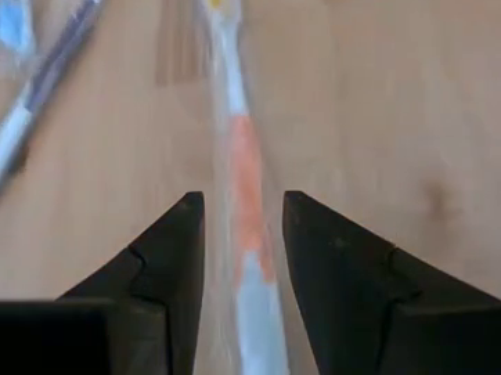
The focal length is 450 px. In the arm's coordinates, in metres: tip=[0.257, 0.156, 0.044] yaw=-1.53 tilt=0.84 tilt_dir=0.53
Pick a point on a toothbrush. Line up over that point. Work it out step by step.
Toothbrush: at (20, 125)
Going straight down, the gripper lands at: (298, 231)
Offset right in the picture ~ -0.123 m
Offset up in the picture ~ 0.054 m
Picture right, in the arm's axes = (cos(yaw), sin(yaw)) = (cos(-1.53), sin(-1.53)) = (0.041, -0.999)
Picture up, in the arm's axes = (-sin(yaw), cos(yaw)) = (0.999, 0.041)
Move = offset right * picture right + offset up * picture up = -0.123 * (0.041, -0.999) + 0.054 * (0.999, 0.041) = (0.049, 0.125) m
Target = tip + move = (0.257, 0.156) + (0.049, 0.125) = (0.306, 0.281) m
Distance to move = sqrt(0.049**2 + 0.125**2) = 0.134 m
Lined up already (within 0.02 m)? 0.134 >= 0.02, so no
